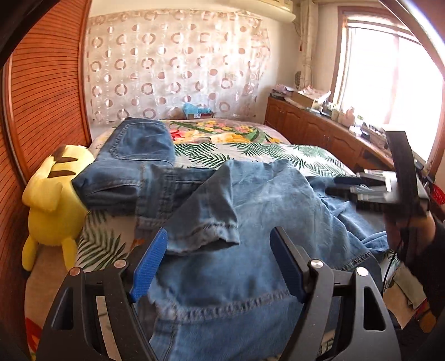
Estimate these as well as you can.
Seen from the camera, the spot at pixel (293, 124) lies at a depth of 166.5 cm.
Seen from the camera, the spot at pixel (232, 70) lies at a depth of 162.6 cm.
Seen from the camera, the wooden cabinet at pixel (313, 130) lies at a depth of 142.2 cm.
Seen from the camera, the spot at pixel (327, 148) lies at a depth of 131.5 cm.
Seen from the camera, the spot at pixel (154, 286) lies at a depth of 11.9 cm.
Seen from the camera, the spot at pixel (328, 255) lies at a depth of 16.2 cm.
